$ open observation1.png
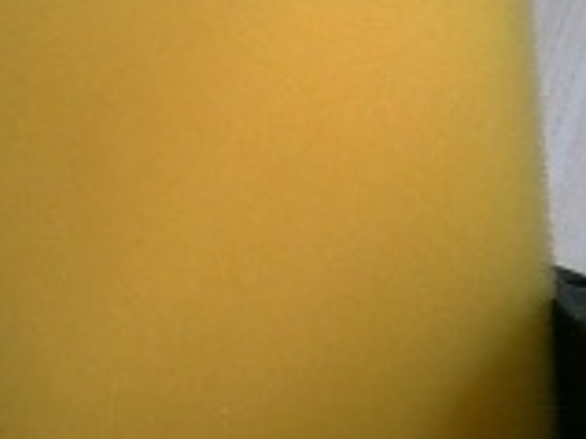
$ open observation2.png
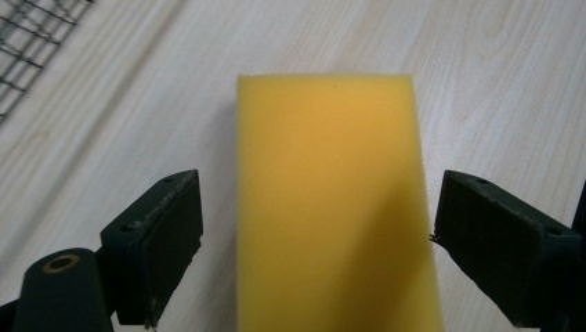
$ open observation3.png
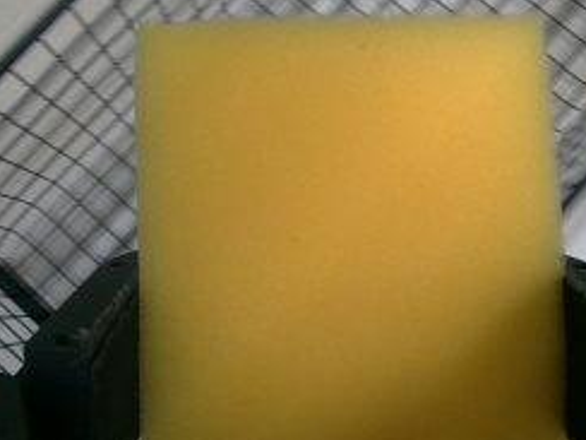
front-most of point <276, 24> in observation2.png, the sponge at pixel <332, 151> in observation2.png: The sponge at pixel <332, 151> in observation2.png
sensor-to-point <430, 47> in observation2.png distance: 15.6 cm
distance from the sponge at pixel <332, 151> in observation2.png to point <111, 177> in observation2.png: 9.8 cm
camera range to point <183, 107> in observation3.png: 8.0 cm
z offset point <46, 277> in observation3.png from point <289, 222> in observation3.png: 14.0 cm
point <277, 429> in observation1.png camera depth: 7.9 cm
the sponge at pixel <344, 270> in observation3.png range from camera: 7.9 cm
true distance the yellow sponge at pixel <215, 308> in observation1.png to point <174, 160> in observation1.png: 1.5 cm
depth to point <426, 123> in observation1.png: 8.4 cm
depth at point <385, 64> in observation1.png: 8.4 cm
